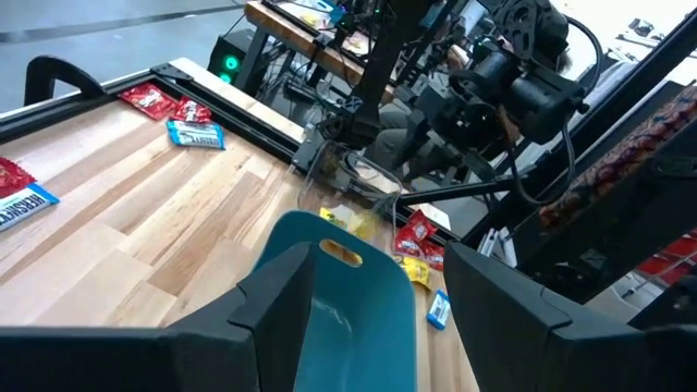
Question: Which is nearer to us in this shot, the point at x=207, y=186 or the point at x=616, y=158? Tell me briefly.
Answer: The point at x=207, y=186.

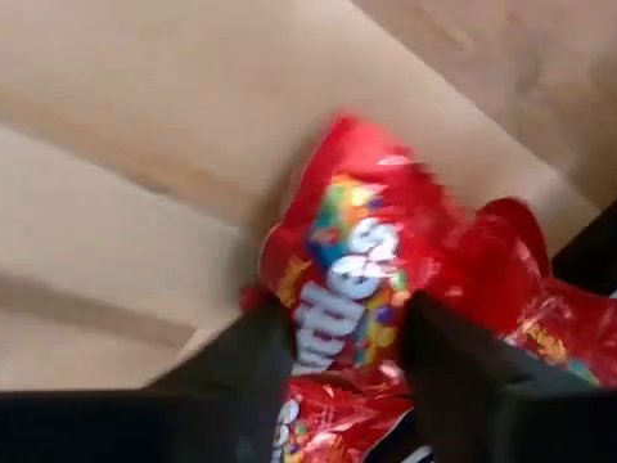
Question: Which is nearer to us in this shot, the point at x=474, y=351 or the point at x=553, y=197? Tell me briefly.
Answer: The point at x=474, y=351.

